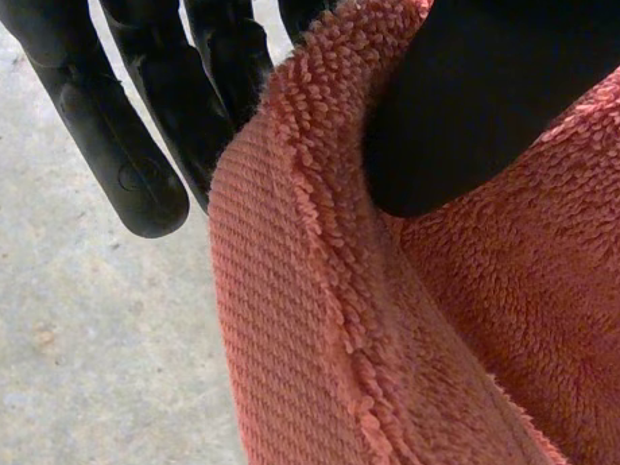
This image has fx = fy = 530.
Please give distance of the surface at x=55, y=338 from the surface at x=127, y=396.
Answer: 11.4 centimetres
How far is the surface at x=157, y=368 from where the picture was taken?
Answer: 67.3 centimetres
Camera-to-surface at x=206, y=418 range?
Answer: 68.2 centimetres
